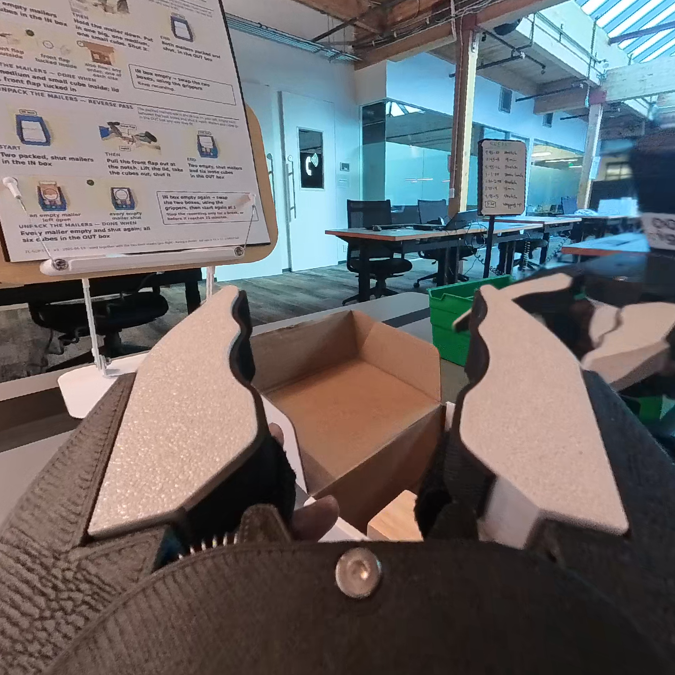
camera range to the spot at pixel <282, 66>: 4673 mm
camera range to the spot at pixel <303, 313>: 3476 mm
camera range to the spot at pixel <262, 490>: 78 mm
camera range to the spot at pixel <602, 577>: 52 mm
camera range to the spot at pixel <133, 228>: 449 mm
